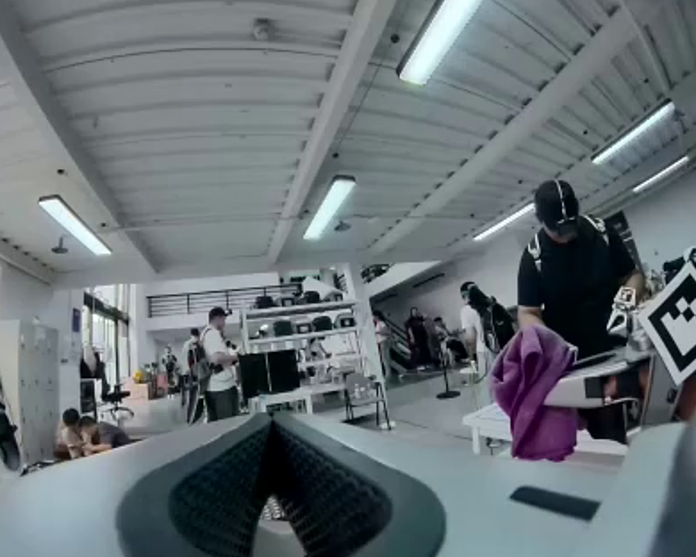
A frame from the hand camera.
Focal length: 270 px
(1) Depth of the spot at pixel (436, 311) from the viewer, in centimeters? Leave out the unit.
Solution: 619.5
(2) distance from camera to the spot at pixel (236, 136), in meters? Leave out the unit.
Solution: 1.910
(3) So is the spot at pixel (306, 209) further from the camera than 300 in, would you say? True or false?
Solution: false
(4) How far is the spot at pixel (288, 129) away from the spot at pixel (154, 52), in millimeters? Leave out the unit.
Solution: 1165
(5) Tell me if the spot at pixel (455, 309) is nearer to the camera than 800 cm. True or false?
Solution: true
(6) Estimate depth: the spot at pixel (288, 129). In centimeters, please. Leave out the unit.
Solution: 202.3
